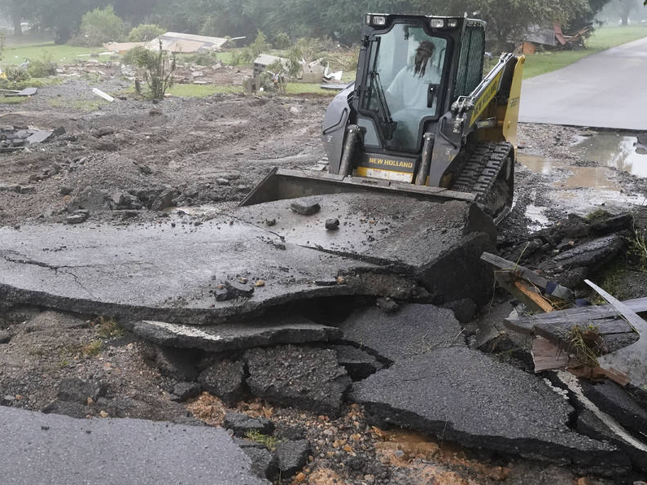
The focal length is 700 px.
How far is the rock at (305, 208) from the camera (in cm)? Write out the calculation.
Endpoints: (290, 207), (320, 207)
Physical size: about 32.7 cm
Size in pixels = 320 - 290 = 30 px
Distance from the camera = focal length * physical size / size in pixels = 700 * 32.7 / 30 = 763.0 cm
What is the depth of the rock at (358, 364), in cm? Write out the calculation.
Endpoints: (336, 345), (364, 378)
Physical size: about 32.6 cm
Size in pixels = sqrt((364 - 336)^2 + (378 - 345)^2) = 43 px
Distance from the camera = focal length * physical size / size in pixels = 700 * 32.6 / 43 = 530.7 cm
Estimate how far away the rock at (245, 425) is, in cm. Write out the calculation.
Endpoints: (223, 420), (273, 431)
Physical size: about 33.0 cm
Size in pixels = sqrt((273 - 223)^2 + (431 - 420)^2) = 51 px
Distance from the camera = focal length * physical size / size in pixels = 700 * 33.0 / 51 = 452.9 cm
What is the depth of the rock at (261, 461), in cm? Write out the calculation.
Endpoints: (254, 443), (273, 480)
Physical size: about 24.4 cm
Size in pixels = sqrt((273 - 254)^2 + (480 - 443)^2) = 42 px
Distance from the camera = focal length * physical size / size in pixels = 700 * 24.4 / 42 = 406.7 cm
